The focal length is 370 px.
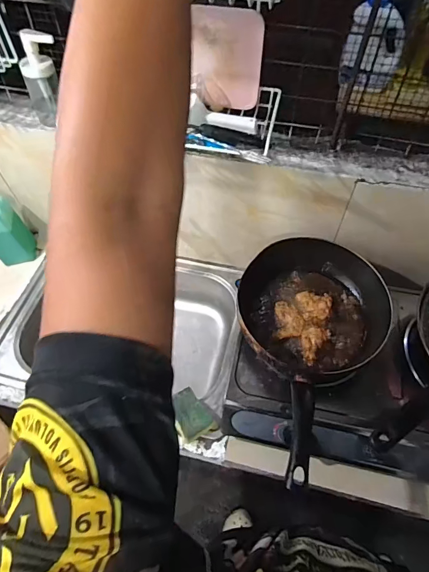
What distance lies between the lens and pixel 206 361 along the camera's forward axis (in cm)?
103.9

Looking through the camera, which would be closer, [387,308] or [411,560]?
[387,308]

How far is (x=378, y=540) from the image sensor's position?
1.391m

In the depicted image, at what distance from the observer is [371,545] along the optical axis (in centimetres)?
138.6

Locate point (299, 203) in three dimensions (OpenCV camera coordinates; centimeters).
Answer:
(17.9, -17.4, 77.9)

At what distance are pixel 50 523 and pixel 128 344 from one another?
7.6 centimetres

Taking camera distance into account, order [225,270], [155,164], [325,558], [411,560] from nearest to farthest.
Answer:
[155,164], [325,558], [225,270], [411,560]

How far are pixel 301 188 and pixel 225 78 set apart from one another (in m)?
0.244

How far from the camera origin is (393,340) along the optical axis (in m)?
0.746

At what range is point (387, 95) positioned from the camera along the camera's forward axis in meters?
0.628

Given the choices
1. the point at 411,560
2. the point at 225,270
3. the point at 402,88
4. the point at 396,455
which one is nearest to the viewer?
the point at 402,88

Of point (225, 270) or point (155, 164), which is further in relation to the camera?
point (225, 270)

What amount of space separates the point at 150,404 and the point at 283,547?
0.298 metres

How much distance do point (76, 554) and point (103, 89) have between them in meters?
0.205

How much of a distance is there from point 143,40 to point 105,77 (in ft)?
0.103

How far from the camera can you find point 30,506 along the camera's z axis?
156 mm

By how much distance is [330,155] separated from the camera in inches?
27.96

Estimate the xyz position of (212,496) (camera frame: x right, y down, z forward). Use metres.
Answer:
(-0.009, 0.820, 1.467)

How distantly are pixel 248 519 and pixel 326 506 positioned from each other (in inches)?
12.49

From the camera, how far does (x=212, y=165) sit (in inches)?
28.87

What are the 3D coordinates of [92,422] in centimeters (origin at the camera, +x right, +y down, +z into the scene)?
(-5.3, 5.9, 16.3)

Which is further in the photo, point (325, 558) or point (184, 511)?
point (184, 511)

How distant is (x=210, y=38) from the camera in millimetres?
607
